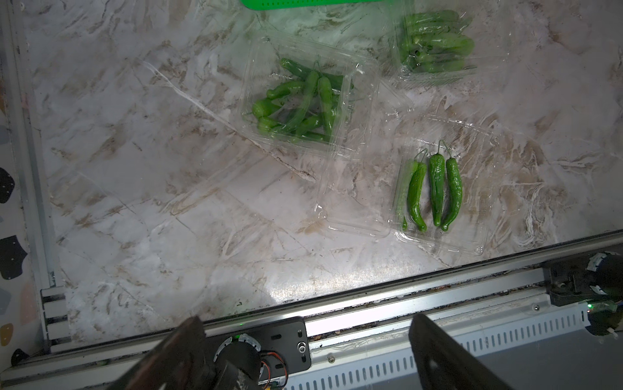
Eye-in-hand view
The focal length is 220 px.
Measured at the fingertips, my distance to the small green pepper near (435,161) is 33cm.
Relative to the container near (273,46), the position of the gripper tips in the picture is lower.
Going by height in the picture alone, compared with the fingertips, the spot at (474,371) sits lower.
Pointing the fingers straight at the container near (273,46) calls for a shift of 5cm to the left and 13cm up.
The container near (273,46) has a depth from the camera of 33cm.
